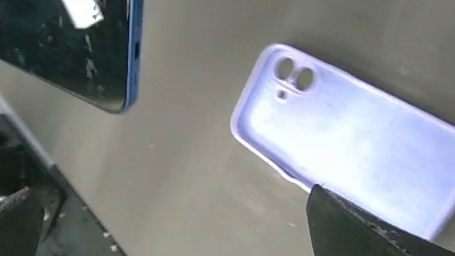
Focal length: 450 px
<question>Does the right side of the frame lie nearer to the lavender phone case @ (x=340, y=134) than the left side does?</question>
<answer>yes</answer>
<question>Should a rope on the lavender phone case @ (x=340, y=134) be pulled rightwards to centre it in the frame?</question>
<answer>no</answer>
